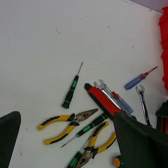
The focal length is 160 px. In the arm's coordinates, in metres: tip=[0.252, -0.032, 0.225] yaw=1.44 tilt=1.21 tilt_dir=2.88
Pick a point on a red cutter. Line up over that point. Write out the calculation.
Red cutter: at (103, 101)
Where the gripper would land: (39, 133)
Offset right in the picture ≈ 0.163 m
Offset up in the picture ≈ 0.084 m
Picture right, in the arm's axes = (cos(yaw), sin(yaw)) = (cos(1.44), sin(1.44)) = (0.130, 0.991)
Picture up, in the arm's axes = (-sin(yaw), cos(yaw)) = (-0.991, 0.130)
Move = offset right × picture right + offset up × picture up = 0.163 × (0.130, 0.991) + 0.084 × (-0.991, 0.130) = (-0.062, 0.172) m
Target = tip + move = (0.252, -0.032) + (-0.062, 0.172) = (0.190, 0.140) m
Length of the move = √((-0.062)² + 0.172²) = 0.183 m
Lined up to begin with (within 0.02 m)? 0.183 ≥ 0.02, so no
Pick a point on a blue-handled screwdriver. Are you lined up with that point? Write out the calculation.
Blue-handled screwdriver: at (137, 80)
Where the gripper would land: (39, 133)
Offset right in the picture ≈ 0.287 m
Offset up in the picture ≈ 0.161 m
Picture right, in the arm's axes = (cos(yaw), sin(yaw)) = (cos(1.44), sin(1.44)) = (0.130, 0.991)
Picture up, in the arm's axes = (-sin(yaw), cos(yaw)) = (-0.991, 0.130)
Move = offset right × picture right + offset up × picture up = 0.287 × (0.130, 0.991) + 0.161 × (-0.991, 0.130) = (-0.122, 0.305) m
Target = tip + move = (0.252, -0.032) + (-0.122, 0.305) = (0.130, 0.273) m
Length of the move = √((-0.122)² + 0.305²) = 0.328 m
Lined up (within 0.02 m)? 0.328 ≥ 0.02, so no
